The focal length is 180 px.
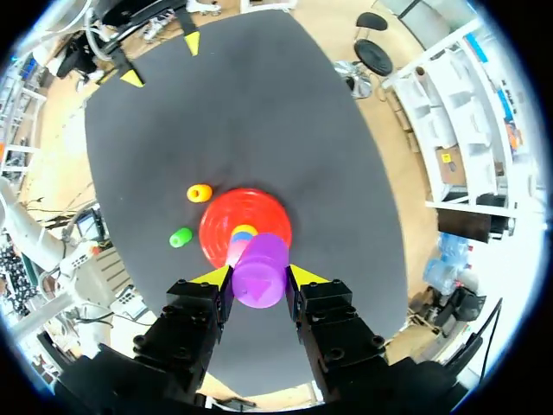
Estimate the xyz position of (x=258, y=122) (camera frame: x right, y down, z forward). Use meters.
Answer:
(-0.014, -0.156, 0.334)

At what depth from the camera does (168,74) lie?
310 millimetres

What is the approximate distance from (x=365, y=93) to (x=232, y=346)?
1.655 metres

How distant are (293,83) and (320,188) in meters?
0.236

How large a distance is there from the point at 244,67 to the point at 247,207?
1.014 feet

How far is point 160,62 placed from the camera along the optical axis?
0.304 m

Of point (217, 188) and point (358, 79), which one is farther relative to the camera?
point (358, 79)

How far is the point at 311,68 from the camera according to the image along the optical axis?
1.089 ft

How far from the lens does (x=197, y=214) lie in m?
0.336

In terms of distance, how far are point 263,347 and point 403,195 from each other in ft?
4.591

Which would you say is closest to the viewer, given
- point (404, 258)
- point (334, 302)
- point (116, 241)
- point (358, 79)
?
point (334, 302)

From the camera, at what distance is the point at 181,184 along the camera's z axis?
0.331 meters

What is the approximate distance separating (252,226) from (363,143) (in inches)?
11.61

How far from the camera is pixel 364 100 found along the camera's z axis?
3.565 feet

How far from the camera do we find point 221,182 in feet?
1.103

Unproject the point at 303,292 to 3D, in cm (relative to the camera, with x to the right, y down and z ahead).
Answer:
(1.8, 4.4, 7.9)

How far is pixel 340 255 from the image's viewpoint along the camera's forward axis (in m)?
0.358

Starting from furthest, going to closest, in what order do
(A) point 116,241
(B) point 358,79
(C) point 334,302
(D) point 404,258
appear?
(B) point 358,79 → (D) point 404,258 → (A) point 116,241 → (C) point 334,302

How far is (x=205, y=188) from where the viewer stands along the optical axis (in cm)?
30.4

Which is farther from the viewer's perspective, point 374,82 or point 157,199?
point 374,82

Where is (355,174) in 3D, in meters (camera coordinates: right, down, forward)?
(0.189, -0.059, 0.351)

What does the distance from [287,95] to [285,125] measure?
0.072 metres

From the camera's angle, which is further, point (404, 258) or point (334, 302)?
point (404, 258)
